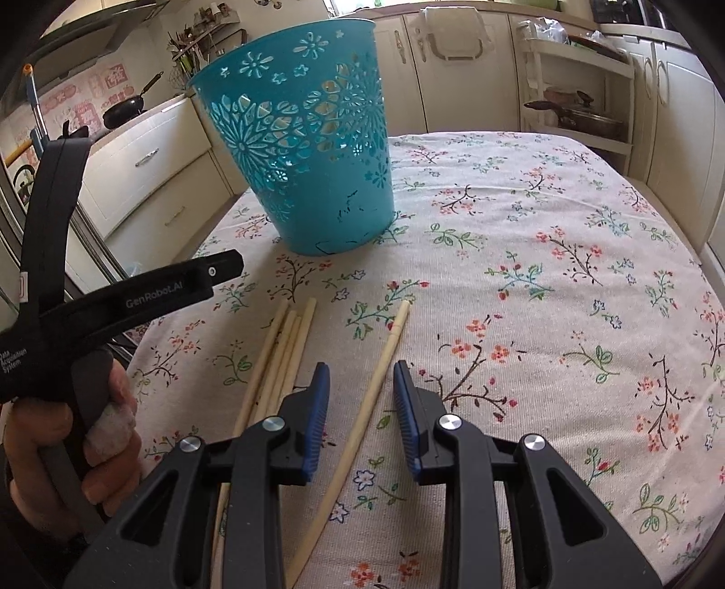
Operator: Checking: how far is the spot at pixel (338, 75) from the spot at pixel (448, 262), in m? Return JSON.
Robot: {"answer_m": 0.132}
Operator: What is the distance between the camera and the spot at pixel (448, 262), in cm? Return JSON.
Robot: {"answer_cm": 17.2}
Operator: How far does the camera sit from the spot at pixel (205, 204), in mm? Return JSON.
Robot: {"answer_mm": 1228}
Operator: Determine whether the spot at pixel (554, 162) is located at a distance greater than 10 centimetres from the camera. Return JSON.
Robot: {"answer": true}
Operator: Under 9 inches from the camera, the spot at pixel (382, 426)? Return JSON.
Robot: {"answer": true}
